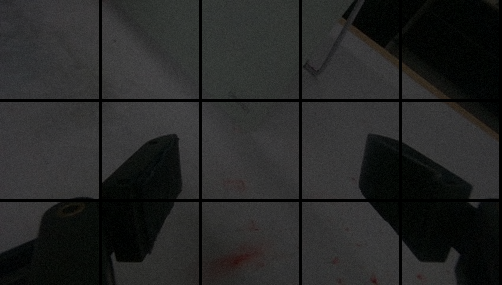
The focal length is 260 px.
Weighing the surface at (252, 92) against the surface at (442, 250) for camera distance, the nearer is the surface at (442, 250).
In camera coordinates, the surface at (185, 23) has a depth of 19.5 cm.
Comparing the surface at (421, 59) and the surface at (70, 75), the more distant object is the surface at (421, 59).
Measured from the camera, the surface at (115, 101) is 16.7 cm away.
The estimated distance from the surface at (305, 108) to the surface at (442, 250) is 17.5 cm.
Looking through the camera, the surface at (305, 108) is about 23.6 cm away.
